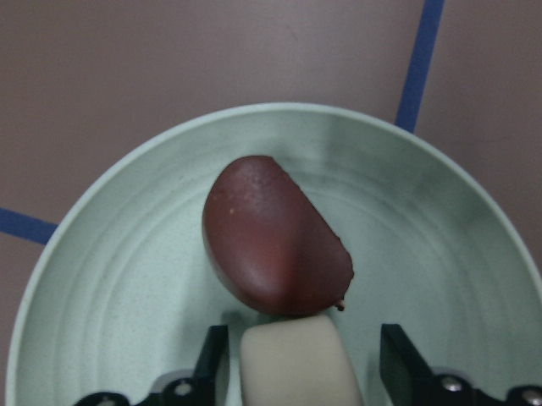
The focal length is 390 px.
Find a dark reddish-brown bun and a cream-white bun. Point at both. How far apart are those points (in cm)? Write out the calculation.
Dark reddish-brown bun: pixel (271, 241), depth ≈ 13.1 cm
Cream-white bun: pixel (293, 364), depth ≈ 11.8 cm
Offset across the image ≈ 3.6 cm
Depth offset = 13.1 − 11.8 = 1.3 cm
Total distance = √(offset across the image² + depth offset²) = √(3.6² + 1.3²) = 3.8 cm
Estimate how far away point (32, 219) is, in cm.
17.1
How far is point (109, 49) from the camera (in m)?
0.189
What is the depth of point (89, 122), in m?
0.181
